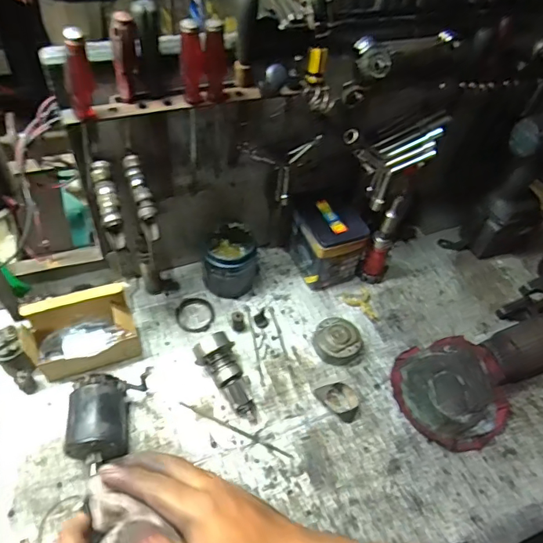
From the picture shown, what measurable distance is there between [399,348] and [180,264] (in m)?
0.41

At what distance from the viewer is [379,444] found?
26.35 inches

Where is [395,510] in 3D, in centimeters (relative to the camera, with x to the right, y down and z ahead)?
(16.6, 31.9, 61.7)

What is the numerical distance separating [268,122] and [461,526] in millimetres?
614

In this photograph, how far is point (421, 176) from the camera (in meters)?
0.91

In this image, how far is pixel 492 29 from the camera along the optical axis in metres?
0.64

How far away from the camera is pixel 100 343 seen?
2.198 ft

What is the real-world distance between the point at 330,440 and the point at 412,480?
0.401 feet

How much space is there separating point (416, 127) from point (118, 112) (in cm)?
44.7

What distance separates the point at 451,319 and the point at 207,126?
1.753 feet

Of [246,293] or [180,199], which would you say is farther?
[246,293]

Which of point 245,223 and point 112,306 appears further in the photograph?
point 245,223

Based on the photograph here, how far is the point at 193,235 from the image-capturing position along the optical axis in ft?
2.60

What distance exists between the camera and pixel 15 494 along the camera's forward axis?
1.914 ft

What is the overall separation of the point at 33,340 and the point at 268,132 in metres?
0.45

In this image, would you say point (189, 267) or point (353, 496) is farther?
point (189, 267)

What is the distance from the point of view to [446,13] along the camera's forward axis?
0.63 meters

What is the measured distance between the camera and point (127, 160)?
61.1 centimetres

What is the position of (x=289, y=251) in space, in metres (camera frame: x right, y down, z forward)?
(0.035, -0.038, 0.876)

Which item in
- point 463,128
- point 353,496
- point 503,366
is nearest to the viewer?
point 353,496

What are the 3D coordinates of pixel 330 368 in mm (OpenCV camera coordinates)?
(94, 155, 738)

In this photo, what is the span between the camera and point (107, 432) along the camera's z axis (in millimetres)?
584

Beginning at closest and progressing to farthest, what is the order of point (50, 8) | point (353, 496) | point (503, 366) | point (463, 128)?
point (353, 496) → point (503, 366) → point (463, 128) → point (50, 8)
